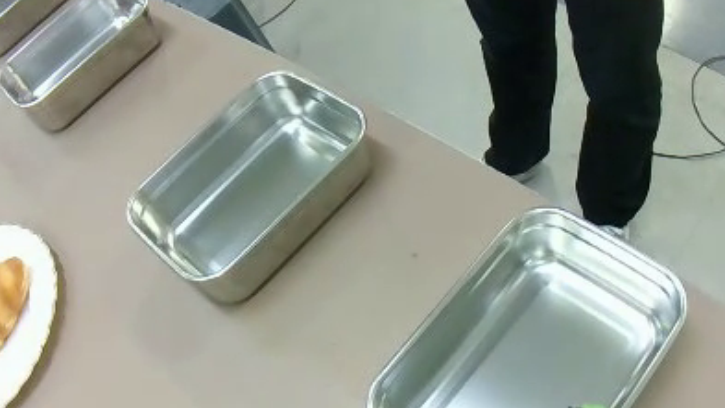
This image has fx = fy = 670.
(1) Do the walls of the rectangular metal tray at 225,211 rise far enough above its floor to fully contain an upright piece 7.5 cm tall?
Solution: no
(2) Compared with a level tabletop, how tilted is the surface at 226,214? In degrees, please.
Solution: 2
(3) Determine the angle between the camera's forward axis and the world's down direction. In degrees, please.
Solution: 37
